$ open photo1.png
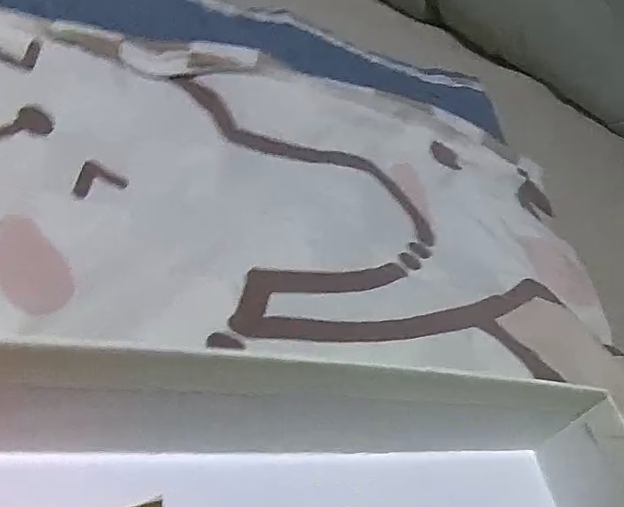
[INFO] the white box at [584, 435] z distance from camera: 27 cm
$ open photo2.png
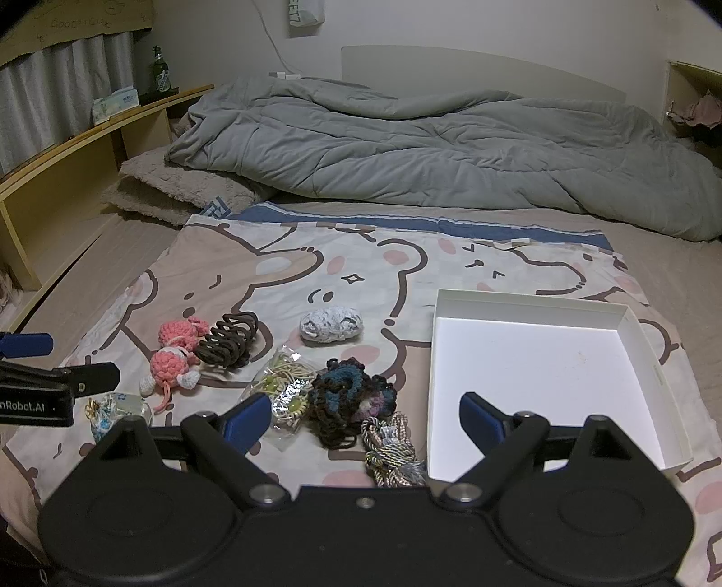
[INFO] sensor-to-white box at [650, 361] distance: 34 cm
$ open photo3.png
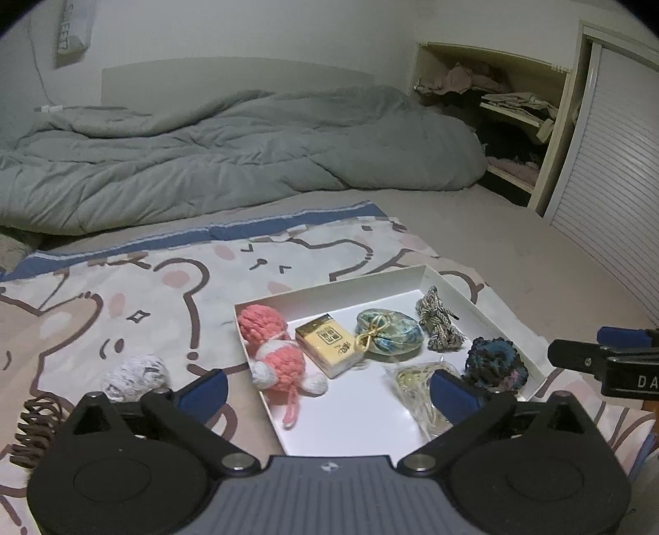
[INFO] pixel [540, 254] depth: 73 cm
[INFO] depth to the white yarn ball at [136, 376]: 27 cm
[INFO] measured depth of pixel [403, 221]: 73 cm
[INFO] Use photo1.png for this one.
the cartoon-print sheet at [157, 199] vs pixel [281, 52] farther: pixel [281, 52]
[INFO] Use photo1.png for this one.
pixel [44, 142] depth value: 26 cm
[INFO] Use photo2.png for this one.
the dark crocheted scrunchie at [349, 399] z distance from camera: 32 cm
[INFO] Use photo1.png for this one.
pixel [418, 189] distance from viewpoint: 37 cm
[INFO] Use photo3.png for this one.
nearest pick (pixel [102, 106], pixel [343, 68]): pixel [102, 106]
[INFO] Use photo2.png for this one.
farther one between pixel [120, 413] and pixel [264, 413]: pixel [120, 413]
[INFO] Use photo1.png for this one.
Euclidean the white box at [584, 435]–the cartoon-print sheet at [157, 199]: 21 cm
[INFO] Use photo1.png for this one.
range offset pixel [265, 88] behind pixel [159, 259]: 10 cm
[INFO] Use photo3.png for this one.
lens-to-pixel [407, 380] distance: 33 cm
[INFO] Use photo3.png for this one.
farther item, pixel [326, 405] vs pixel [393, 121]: pixel [393, 121]
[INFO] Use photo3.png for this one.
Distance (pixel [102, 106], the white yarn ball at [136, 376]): 104 cm
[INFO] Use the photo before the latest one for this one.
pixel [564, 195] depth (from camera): 73 cm
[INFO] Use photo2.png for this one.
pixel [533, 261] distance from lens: 57 cm
